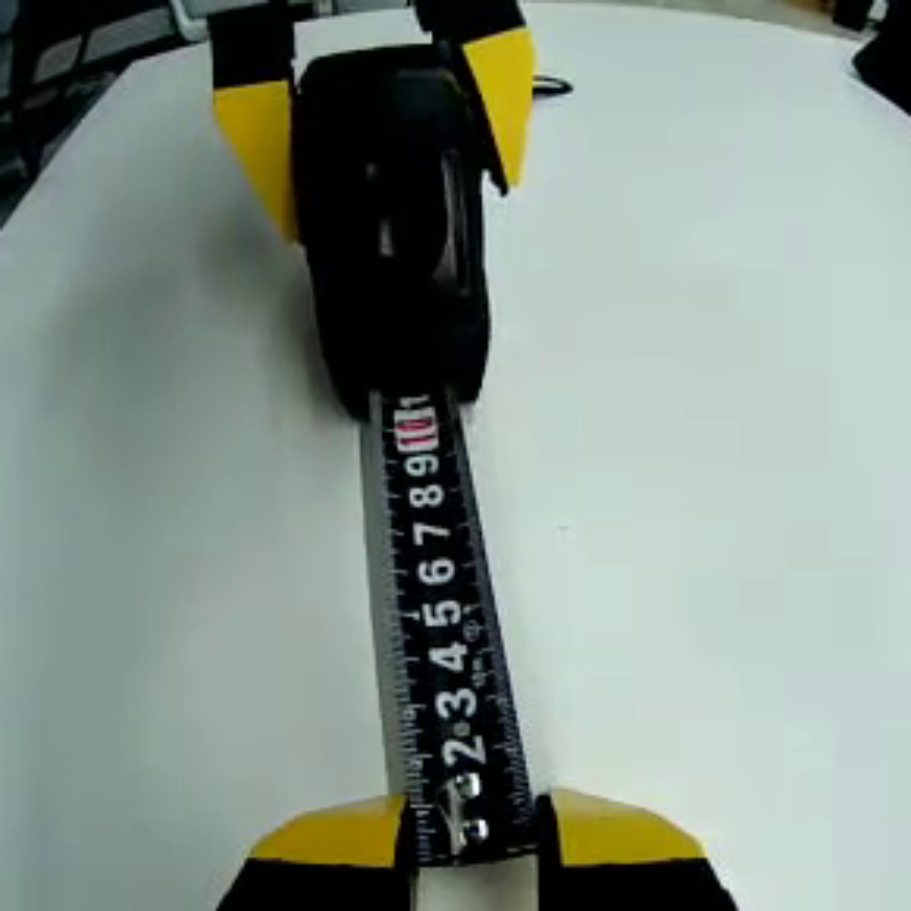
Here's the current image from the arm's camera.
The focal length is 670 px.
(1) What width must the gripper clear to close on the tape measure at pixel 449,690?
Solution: Roughly 2.5 cm
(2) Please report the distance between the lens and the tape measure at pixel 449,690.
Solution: Roughly 13.2 cm
